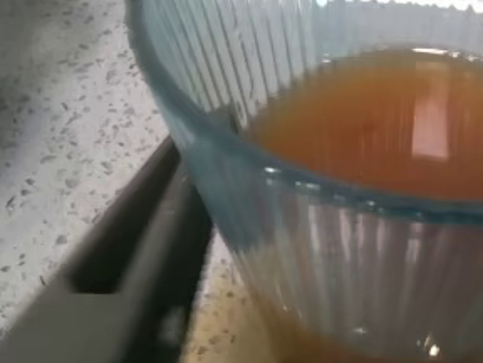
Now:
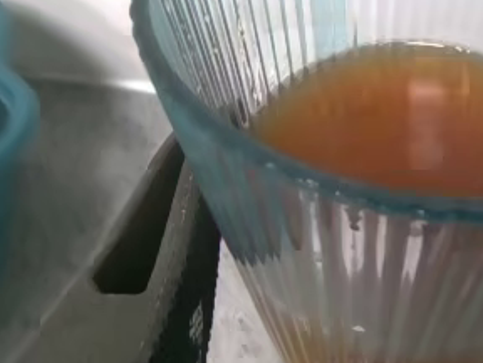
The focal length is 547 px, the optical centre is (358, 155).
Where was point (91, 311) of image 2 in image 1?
on the gripper
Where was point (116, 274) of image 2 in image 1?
on the gripper
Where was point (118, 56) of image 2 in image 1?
out of view
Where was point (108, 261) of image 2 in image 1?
on the gripper
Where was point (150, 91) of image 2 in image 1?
out of view
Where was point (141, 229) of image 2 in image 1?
on the gripper
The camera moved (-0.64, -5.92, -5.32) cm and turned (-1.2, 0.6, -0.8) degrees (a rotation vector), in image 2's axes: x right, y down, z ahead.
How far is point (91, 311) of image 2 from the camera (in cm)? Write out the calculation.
Same point in image 1: it moves with the camera, so can't triangulate
Depth by eye ≈ 7.5 cm
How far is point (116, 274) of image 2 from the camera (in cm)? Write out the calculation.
Same point in image 1: it moves with the camera, so can't triangulate
Depth by eye ≈ 8.3 cm
